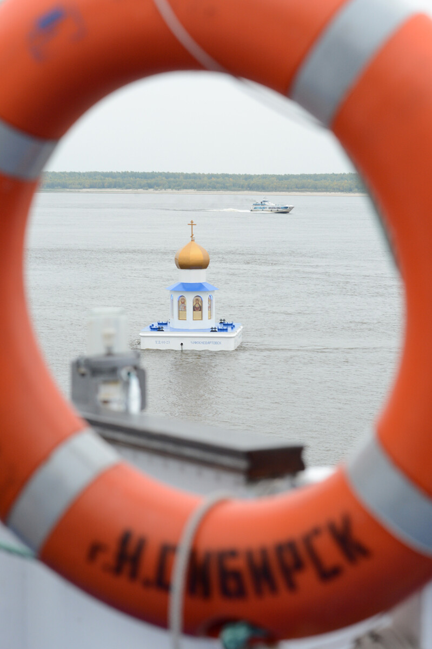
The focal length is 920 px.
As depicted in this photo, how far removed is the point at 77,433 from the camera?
2.66 m

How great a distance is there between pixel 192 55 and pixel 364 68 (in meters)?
0.52

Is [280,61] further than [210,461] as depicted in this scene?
No

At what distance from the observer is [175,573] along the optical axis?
234 cm

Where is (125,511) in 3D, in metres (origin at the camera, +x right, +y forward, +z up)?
(-0.24, 2.46, -0.50)

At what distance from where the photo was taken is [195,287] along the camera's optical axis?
32344 mm

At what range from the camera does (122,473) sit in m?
2.57

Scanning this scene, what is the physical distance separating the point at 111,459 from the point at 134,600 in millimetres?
395

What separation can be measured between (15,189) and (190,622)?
4.36ft

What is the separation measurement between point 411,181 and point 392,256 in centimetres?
56

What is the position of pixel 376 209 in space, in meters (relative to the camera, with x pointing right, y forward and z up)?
(0.50, 2.86, 0.36)

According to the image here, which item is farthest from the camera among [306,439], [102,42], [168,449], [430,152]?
[306,439]

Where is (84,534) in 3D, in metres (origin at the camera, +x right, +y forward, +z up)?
(-0.36, 2.50, -0.57)

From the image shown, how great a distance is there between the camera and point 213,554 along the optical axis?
92.9 inches

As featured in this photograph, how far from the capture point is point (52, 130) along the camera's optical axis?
2717mm

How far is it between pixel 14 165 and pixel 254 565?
1327mm

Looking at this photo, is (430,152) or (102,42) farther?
(102,42)

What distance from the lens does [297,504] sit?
235cm

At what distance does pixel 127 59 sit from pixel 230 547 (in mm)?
1361

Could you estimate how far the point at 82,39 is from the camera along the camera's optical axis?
2.55 m

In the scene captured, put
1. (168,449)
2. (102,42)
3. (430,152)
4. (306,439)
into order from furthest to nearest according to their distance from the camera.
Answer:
(306,439)
(168,449)
(102,42)
(430,152)

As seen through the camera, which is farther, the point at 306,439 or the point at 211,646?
the point at 306,439

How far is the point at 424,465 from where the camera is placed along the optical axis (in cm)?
213
